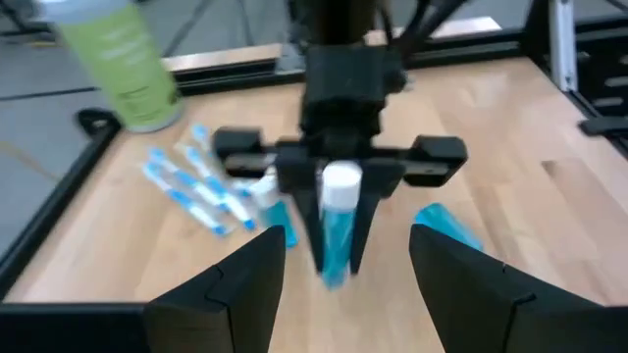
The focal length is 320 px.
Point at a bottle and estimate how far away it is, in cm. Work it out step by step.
Location: (336, 221)
Endpoints: (322, 223), (353, 225)
Apparent span = √((353 - 322)² + (225 - 223)²) = 31 px
Real span ≈ 1.9 cm
Distance from the camera = focal length × real span / apparent span = 320 × 1.9 / 31 = 19.6 cm
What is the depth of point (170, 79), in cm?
52.7
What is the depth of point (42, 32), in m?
3.39
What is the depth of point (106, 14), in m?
0.41
